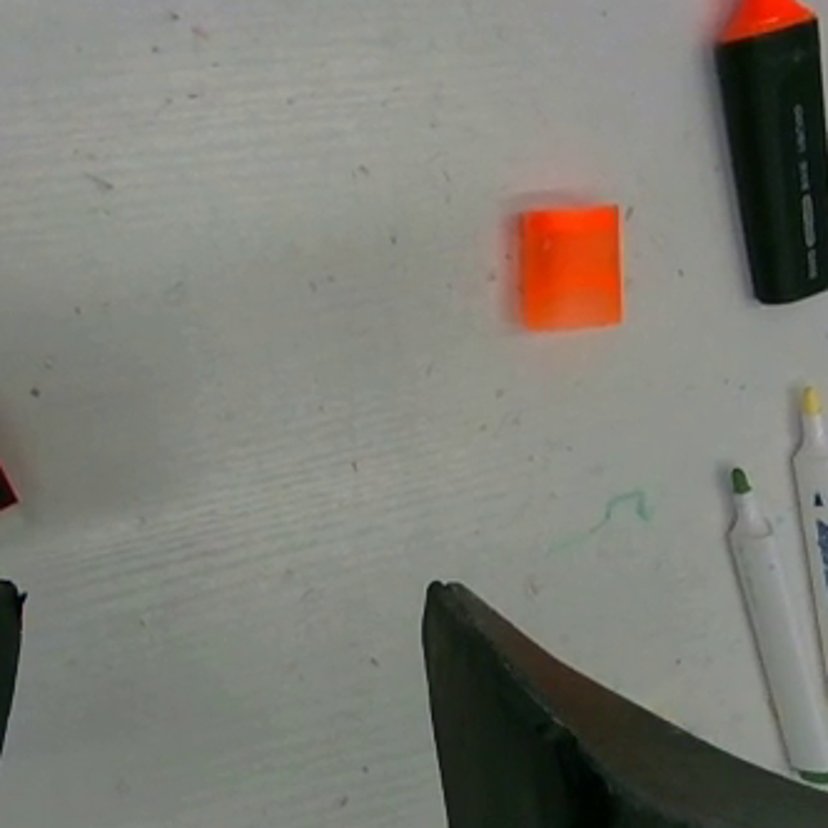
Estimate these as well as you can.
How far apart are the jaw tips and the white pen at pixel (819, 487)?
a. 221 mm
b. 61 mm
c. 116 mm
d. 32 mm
a
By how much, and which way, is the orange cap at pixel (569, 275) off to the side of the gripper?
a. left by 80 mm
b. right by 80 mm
b
